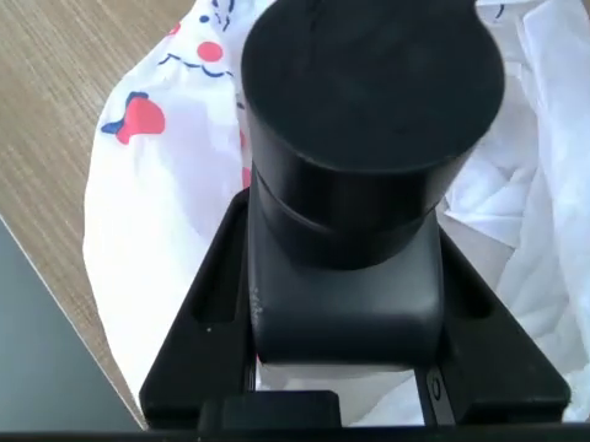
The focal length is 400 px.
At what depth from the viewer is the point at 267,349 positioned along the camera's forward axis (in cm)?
7.9

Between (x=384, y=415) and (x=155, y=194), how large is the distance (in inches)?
5.65

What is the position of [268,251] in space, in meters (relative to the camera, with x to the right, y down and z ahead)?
(-0.005, 0.006, 0.079)

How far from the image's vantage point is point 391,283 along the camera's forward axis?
77mm

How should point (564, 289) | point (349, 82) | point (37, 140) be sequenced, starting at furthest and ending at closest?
point (37, 140)
point (564, 289)
point (349, 82)

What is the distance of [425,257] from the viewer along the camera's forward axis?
80mm

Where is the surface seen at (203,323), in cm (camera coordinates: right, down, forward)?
(-1.9, 2.1, 8.1)

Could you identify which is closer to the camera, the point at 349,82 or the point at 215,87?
the point at 349,82

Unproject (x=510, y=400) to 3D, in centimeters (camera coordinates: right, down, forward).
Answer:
(3.6, 3.0, 6.8)

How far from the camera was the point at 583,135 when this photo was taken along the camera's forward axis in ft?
0.677

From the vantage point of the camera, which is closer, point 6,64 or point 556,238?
point 556,238

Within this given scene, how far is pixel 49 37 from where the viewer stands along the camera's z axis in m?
0.258

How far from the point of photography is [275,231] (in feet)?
0.245

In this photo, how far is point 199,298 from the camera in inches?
3.38

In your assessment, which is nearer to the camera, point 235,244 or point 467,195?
point 235,244

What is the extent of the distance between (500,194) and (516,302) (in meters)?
0.061

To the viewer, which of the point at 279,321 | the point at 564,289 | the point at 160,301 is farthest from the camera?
the point at 564,289

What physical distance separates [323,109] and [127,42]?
0.264 metres

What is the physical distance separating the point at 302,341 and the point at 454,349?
0.095 ft

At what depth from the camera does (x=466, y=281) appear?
0.091 m

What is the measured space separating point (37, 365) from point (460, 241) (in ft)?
0.789

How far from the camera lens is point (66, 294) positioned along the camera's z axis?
0.691 ft

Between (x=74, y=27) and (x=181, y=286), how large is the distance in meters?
0.228
